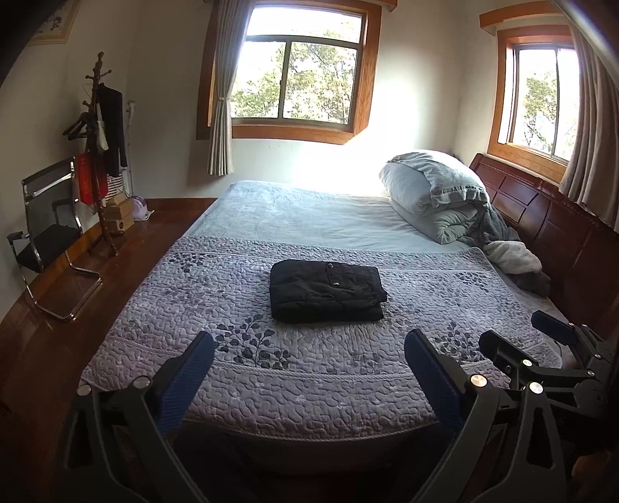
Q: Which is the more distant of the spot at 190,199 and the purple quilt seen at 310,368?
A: spot at 190,199
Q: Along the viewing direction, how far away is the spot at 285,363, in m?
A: 0.51
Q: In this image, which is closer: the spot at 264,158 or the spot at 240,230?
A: spot at 240,230
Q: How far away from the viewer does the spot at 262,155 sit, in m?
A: 2.12
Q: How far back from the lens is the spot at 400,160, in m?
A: 1.54
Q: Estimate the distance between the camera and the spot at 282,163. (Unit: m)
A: 2.18
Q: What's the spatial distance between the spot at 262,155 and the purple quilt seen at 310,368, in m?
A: 2.12
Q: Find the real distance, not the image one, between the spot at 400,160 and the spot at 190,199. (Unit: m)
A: 2.10
